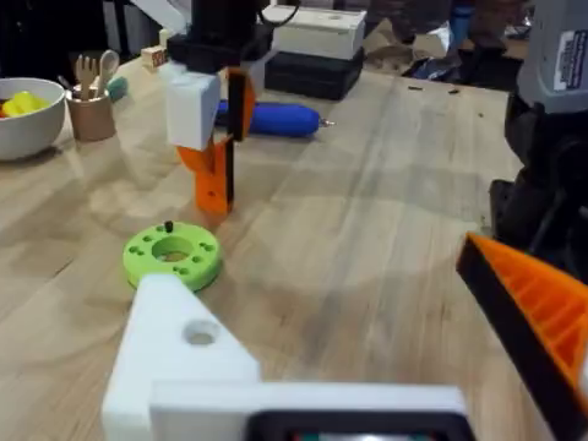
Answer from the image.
Prompt: Is the spot at pixel (414, 153) nearer than 470 mm to the camera or not?
Response: no

Prompt: Is the spot at pixel (164, 371) nearer than 81 mm to the camera or not?
Response: no

Prompt: Is the spot at pixel (309, 238) nearer than 300 mm to the camera or not?
Response: no

Prompt: Is the spot at pixel (332, 205) nearer than 850 mm to the camera or not?
Response: yes

Prompt: Is the spot at pixel (551, 126) nearer than 200 mm to the camera or not?
Response: no

Prompt: Is the spot at pixel (278, 98) nearer than 330 mm to the camera or not?
Response: no

Prompt: Guess how far the spot at pixel (524, 366) is from the lens.
Response: 181 mm

